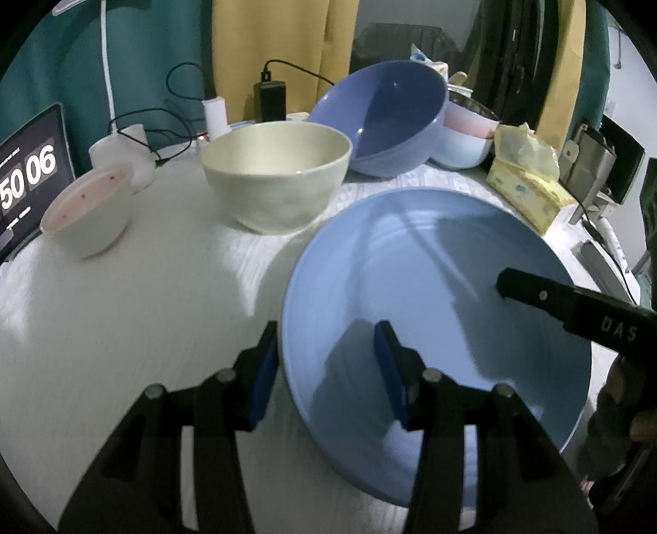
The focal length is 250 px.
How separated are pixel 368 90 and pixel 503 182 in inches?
8.36

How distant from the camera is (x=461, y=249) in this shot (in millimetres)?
162

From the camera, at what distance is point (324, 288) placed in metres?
0.134

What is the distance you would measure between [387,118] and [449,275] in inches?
8.79

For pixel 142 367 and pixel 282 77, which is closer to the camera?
pixel 142 367

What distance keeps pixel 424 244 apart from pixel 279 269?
0.338 ft

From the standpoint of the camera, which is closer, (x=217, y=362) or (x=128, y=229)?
(x=217, y=362)

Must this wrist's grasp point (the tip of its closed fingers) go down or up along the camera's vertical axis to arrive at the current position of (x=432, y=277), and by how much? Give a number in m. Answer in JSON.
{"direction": "up", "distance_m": 0.027}

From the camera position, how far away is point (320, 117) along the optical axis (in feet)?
0.882

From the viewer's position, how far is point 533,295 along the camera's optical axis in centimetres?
10.9

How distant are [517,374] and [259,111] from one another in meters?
0.398

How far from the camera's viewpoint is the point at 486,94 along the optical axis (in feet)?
2.277

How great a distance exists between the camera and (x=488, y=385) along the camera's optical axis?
0.366 ft

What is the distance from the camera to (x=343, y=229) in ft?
0.485

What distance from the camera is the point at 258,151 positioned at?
0.217 meters

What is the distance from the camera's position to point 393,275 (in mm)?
151

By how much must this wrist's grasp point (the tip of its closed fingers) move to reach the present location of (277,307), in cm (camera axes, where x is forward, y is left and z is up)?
(2.5, 3.0, 0.8)

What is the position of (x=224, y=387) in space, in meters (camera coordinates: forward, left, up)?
(0.070, 0.033, -0.039)

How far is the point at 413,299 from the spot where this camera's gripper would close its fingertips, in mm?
55

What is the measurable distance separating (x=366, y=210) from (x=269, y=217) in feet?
0.218

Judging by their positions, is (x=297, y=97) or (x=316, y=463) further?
(x=297, y=97)

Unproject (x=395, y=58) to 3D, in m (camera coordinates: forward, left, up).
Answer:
(0.515, -0.196, 0.587)

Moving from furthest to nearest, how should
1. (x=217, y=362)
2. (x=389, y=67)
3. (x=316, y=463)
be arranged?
(x=389, y=67)
(x=217, y=362)
(x=316, y=463)

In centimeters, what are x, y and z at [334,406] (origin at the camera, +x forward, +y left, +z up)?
(9.8, -0.4, -6.2)

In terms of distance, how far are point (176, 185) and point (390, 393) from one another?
0.299 meters

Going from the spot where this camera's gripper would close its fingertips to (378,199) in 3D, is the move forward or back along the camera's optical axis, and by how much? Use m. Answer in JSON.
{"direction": "forward", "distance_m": 0.028}

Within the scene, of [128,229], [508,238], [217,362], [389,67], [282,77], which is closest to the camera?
[217,362]
